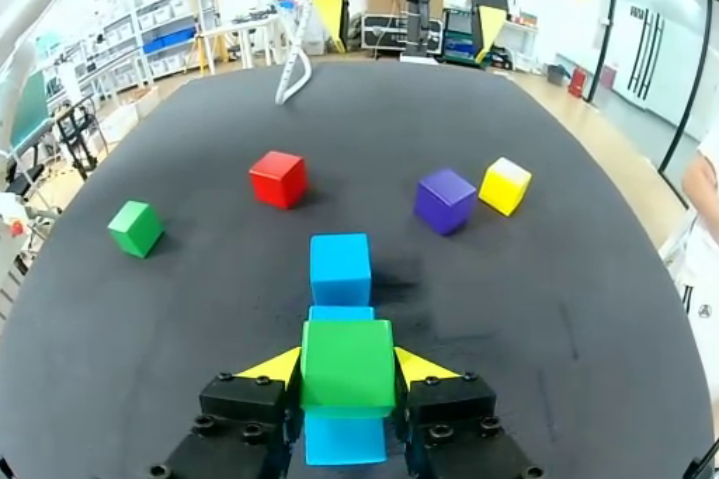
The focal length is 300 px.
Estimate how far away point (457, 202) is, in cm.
18.5
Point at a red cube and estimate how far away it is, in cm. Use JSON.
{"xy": [280, 173], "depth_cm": 20.0}
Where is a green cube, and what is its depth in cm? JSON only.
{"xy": [135, 226], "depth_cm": 17.1}
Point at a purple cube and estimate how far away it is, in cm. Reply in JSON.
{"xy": [444, 197], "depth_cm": 18.5}
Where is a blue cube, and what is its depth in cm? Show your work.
Location: (339, 257)
Edges: (311, 269), (370, 269)
Span in pixels = 370 - 311 = 59 px
Real span ≈ 2.9 cm
Distance from the camera = focal length × real span / span in pixels = 300 × 2.9 / 59 = 14.7 cm
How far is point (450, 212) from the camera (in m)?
0.186
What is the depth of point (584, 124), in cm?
230.5
